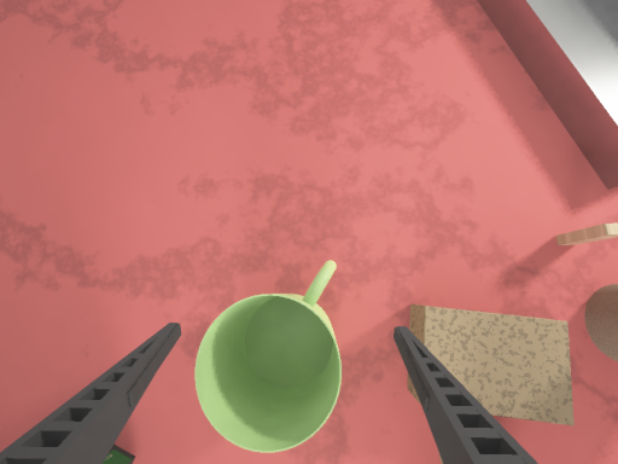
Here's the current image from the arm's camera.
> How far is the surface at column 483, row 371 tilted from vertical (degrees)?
90 deg
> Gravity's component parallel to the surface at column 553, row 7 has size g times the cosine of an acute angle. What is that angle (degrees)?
90 deg
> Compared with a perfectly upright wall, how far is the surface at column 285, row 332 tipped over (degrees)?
90 deg
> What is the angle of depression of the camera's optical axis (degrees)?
78 deg
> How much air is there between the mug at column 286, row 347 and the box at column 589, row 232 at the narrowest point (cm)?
23.9cm
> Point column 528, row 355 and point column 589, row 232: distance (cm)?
13.1cm
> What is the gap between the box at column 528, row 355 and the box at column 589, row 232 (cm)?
8.2cm
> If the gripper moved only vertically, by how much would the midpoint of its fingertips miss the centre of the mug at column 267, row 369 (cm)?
3.6cm
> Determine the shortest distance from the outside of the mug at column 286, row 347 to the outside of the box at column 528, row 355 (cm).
7.5cm
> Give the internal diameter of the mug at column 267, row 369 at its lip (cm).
9.2cm
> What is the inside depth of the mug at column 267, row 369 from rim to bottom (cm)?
12.0cm
